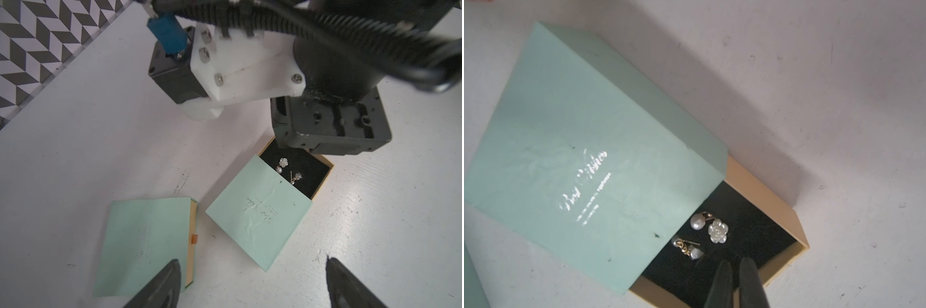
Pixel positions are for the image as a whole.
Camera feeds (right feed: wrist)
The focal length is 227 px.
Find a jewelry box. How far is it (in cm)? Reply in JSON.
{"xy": [591, 148], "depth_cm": 9.8}
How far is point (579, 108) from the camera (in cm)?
9.4
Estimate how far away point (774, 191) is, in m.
0.14
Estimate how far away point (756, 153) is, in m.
0.14
